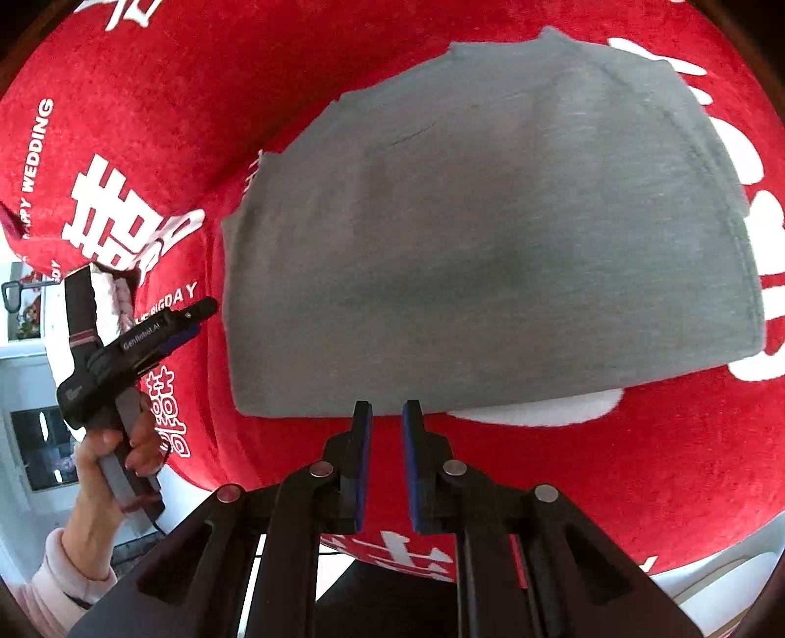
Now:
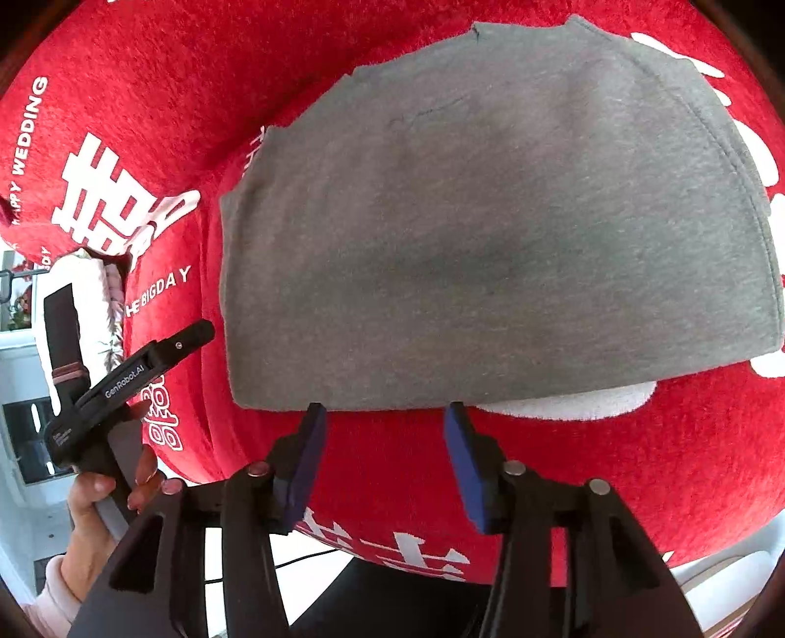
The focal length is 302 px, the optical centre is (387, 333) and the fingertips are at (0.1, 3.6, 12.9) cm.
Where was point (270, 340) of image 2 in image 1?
[267, 354]
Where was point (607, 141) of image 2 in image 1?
[569, 156]
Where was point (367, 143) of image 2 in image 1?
[351, 168]
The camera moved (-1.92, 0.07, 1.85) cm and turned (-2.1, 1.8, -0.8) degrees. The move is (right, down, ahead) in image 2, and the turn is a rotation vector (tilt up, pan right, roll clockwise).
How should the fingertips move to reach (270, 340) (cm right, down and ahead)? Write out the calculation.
In image 1: (267, 354)
Lens distortion: too large to triangulate
Depth by eye ~ 22.2 cm
Right of the camera ~ -9.1 cm
Down from the camera ~ 0.6 cm
Offset = (right, down, depth) - fingertips = (-9.1, 0.6, 22.2) - (0.1, 3.6, 12.9) = (-9.2, -3.0, 9.3) cm
Would closing now pinch that exact spot? no
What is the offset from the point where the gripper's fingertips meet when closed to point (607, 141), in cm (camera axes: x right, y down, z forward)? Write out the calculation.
In image 1: (569, 156)
Lens distortion: too large to triangulate
Depth by eye ~ 11.1 cm
Right of the camera ~ 12.6 cm
Down from the camera ~ -11.0 cm
Offset = (right, down, depth) - fingertips = (12.6, -11.0, 11.1) - (0.1, 3.6, 12.9) = (12.5, -14.6, -1.8) cm
Would closing now pinch that exact spot? no
